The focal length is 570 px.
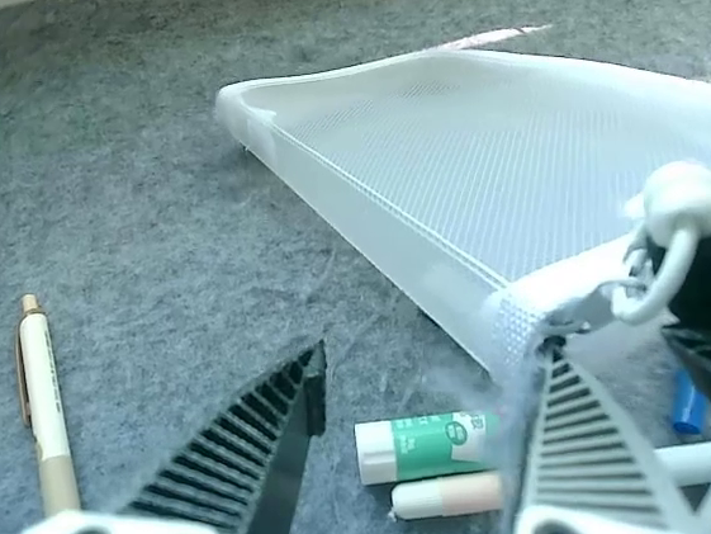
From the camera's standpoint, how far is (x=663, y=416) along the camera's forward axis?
0.660 ft

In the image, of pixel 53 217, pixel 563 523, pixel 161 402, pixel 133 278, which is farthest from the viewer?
pixel 53 217

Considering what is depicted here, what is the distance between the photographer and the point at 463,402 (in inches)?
8.09

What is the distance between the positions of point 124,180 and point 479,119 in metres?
0.176

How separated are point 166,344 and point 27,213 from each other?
0.353 ft

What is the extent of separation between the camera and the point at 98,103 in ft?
1.027

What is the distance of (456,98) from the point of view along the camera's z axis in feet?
0.969

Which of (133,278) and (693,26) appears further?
(693,26)

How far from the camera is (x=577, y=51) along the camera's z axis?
0.318 m

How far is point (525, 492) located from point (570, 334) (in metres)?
0.047

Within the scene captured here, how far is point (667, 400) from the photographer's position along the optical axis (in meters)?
0.204

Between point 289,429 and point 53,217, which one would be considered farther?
point 53,217

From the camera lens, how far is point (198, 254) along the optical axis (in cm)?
25.0

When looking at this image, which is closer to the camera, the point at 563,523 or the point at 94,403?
the point at 563,523

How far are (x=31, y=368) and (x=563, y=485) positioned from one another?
0.199m

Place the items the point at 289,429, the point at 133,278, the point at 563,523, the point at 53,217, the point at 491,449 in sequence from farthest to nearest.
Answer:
1. the point at 53,217
2. the point at 133,278
3. the point at 491,449
4. the point at 289,429
5. the point at 563,523

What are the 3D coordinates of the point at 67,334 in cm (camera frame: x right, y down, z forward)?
(-11.7, 2.7, 23.0)

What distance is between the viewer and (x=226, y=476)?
0.090 m

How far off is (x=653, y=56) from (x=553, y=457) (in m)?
0.293

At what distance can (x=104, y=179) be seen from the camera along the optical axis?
0.279 meters

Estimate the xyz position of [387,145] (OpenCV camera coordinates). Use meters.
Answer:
(0.015, -0.057, 0.269)

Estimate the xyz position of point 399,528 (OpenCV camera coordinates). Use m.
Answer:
(0.014, 0.083, 0.183)

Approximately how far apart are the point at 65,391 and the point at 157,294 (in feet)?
0.166
